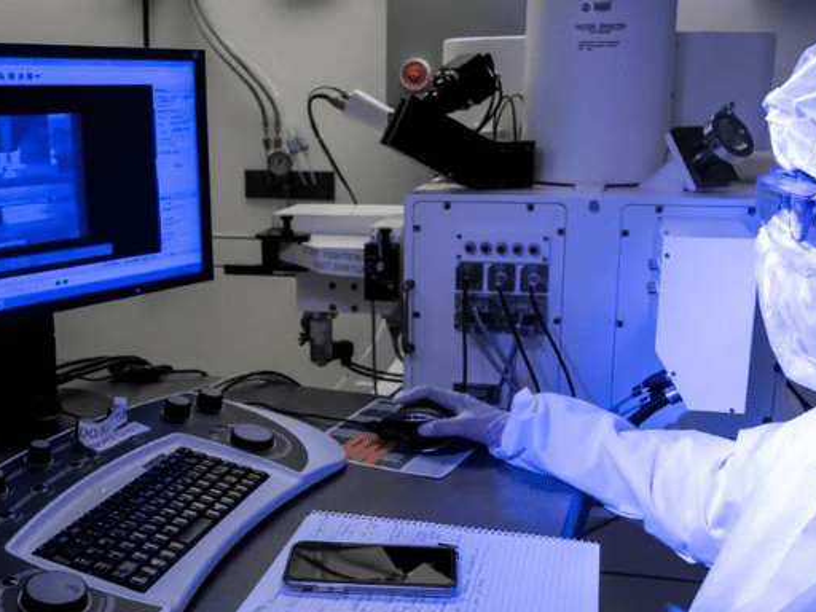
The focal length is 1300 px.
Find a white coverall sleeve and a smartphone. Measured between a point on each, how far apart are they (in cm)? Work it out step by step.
White coverall sleeve: at (635, 467), depth ≈ 138.3 cm
Smartphone: at (373, 568), depth ≈ 111.1 cm
Difference across the image ≈ 26.1 cm
Depth difference = 138.3 - 111.1 = 27.2 cm
Straight-line distance = sqrt(difference across the image^2 + depth difference^2) = sqrt(26.1^2 + 27.2^2) = 37.7 cm
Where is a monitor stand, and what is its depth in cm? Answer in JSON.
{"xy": [26, 383], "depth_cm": 133.5}
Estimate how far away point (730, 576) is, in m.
1.21
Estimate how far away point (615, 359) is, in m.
1.53
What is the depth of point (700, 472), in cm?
138.0
